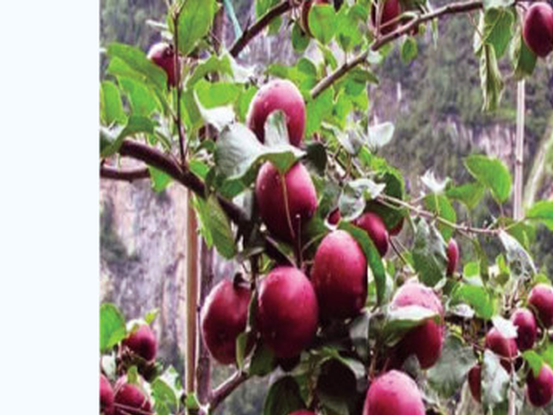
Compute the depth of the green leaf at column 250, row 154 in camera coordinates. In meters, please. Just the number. 1.19
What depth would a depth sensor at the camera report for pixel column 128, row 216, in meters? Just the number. 1.75
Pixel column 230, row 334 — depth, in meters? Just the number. 1.27
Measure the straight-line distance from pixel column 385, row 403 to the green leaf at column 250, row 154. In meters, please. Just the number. 0.23
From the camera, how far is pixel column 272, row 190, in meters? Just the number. 1.24
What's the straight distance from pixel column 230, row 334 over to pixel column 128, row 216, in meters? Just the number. 0.52
